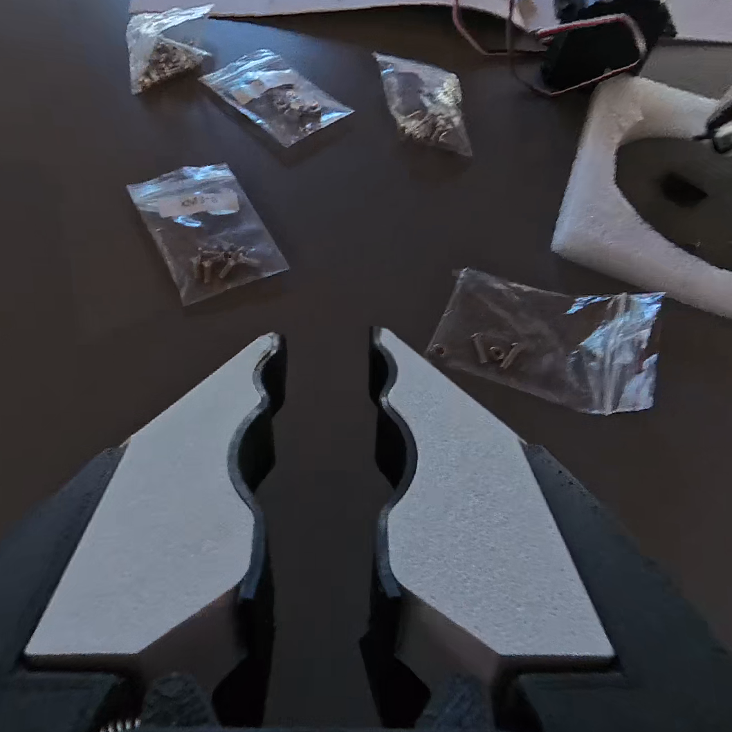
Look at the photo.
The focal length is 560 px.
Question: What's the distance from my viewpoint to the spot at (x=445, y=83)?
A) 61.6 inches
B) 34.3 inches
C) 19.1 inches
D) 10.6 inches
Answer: D)

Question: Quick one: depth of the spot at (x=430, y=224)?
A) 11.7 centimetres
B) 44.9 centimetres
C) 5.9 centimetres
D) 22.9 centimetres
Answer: D)

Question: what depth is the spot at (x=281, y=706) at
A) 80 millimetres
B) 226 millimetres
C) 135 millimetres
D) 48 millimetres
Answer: C)

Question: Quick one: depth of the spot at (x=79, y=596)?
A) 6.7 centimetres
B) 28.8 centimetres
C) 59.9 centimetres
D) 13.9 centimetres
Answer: A)

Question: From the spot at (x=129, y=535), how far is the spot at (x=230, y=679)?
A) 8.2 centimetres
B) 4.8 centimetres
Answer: A)

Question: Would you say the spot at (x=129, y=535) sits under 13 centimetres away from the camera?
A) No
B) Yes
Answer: B)

